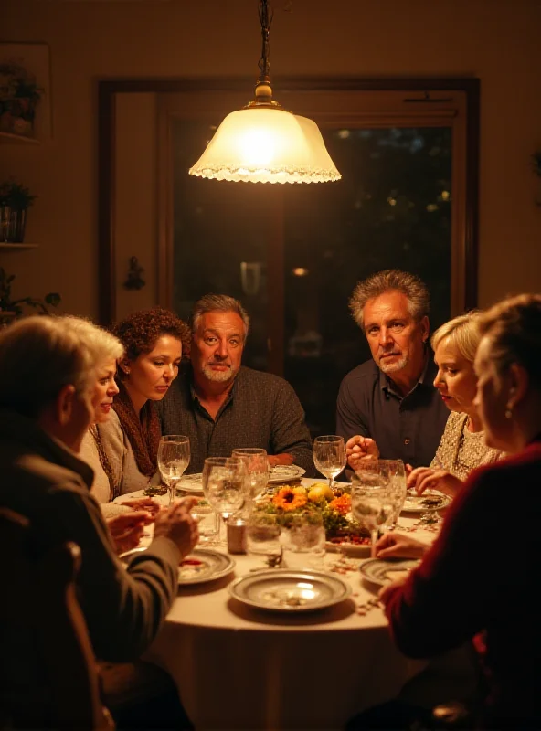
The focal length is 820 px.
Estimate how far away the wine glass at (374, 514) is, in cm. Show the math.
Edge pixels: (367, 467), (374, 555)
Real size ~ 20.5 cm
Apparent size = sqrt((374 - 367)**2 + (555 - 467)**2) = 88 px
Depth = focal length * real size / apparent size = 820 * 20.5 / 88 = 191.0 cm
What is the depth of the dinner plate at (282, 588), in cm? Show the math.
Edge pixels: (229, 590), (350, 590)
Real size ~ 26.1 cm
Apparent size = 350 - 229 = 121 px
Depth = focal length * real size / apparent size = 820 * 26.1 / 121 = 176.9 cm
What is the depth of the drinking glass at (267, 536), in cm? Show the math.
Edge pixels: (268, 513), (270, 566)
Real size ~ 12.6 cm
Apparent size = sqrt((270 - 268)**2 + (566 - 513)**2) = 53 px
Depth = focal length * real size / apparent size = 820 * 12.6 / 53 = 194.9 cm
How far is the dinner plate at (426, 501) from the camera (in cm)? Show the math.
Edge pixels: (404, 501), (450, 501)
Real size ~ 13.9 cm
Apparent size = 450 - 404 = 46 px
Depth = focal length * real size / apparent size = 820 * 13.9 / 46 = 247.8 cm
